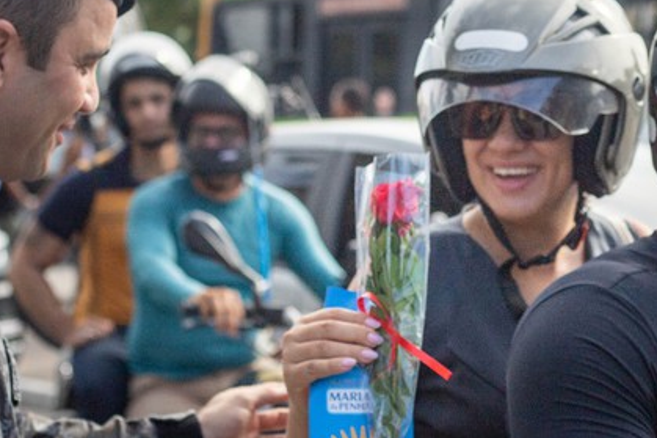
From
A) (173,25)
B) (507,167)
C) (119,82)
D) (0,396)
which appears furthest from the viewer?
(173,25)

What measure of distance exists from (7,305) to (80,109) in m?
9.80

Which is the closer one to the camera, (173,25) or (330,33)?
(330,33)

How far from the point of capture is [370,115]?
14687mm

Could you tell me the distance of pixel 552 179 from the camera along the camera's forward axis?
2.77 m

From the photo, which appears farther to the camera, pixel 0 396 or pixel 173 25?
pixel 173 25

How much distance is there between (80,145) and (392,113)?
302 centimetres

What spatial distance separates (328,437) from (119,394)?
9.71ft

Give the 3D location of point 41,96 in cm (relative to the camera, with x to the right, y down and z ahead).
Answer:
(-38, -16, 216)

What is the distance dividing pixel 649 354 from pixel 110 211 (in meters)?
3.78

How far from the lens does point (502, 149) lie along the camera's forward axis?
2.77 m

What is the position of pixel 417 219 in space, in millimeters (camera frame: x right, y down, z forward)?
(133, 0, 2375)

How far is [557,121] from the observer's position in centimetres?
277

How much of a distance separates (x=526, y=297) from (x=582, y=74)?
42cm

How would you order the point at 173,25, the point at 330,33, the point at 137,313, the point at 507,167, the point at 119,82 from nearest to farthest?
the point at 507,167 → the point at 137,313 → the point at 119,82 → the point at 330,33 → the point at 173,25

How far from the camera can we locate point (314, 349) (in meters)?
2.35

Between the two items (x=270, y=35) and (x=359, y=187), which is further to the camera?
(x=270, y=35)

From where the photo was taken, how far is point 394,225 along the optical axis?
2.37m

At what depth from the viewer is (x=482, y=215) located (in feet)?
9.19

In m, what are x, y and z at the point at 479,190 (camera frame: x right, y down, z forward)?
(0.26, -0.05, 2.78)

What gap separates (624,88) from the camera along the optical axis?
9.35 feet

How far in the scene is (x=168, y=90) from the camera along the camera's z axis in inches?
235

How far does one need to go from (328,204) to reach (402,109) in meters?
8.57
